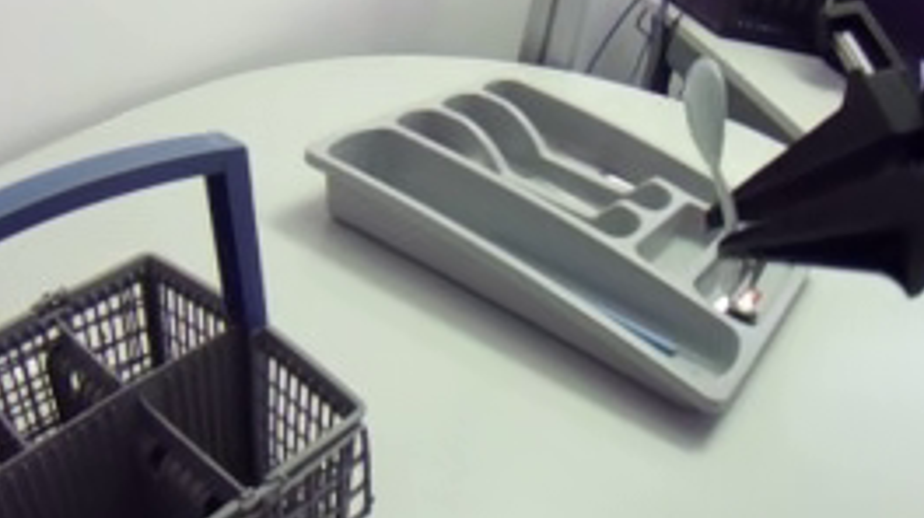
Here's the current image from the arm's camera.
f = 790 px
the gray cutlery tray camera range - 58.4 cm.
